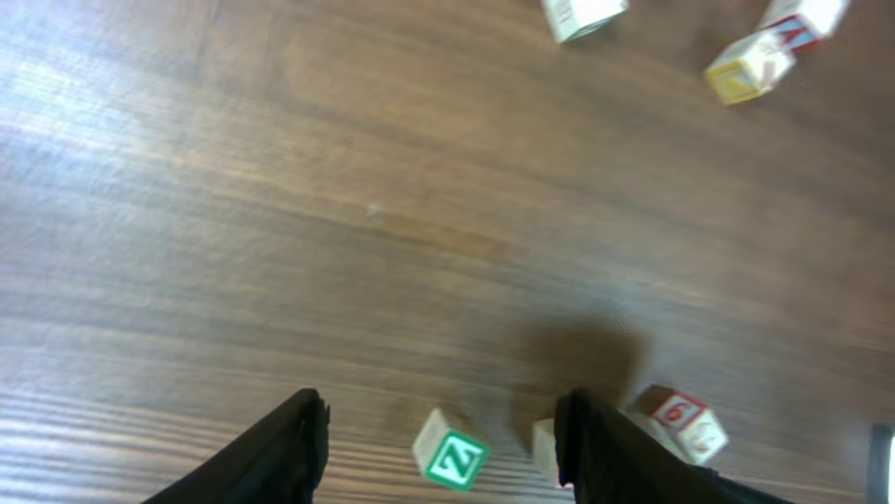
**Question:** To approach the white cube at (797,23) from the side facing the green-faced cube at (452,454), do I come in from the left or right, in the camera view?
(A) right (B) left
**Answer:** (B) left

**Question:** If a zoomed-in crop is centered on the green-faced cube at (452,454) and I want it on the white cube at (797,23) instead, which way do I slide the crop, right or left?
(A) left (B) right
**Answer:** (B) right

